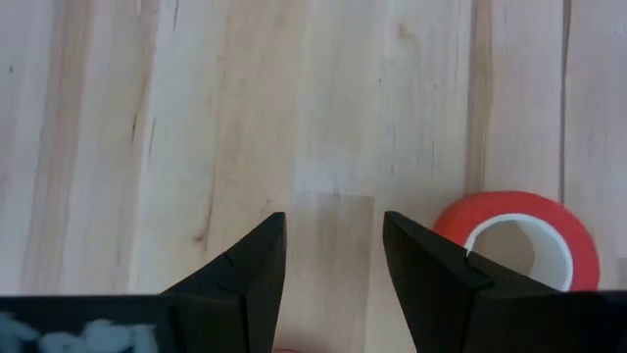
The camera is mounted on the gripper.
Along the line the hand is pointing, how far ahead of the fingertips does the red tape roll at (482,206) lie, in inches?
That'd be 1.0 in.
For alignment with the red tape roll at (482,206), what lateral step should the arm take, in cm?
6.2 cm to the right, roughly.
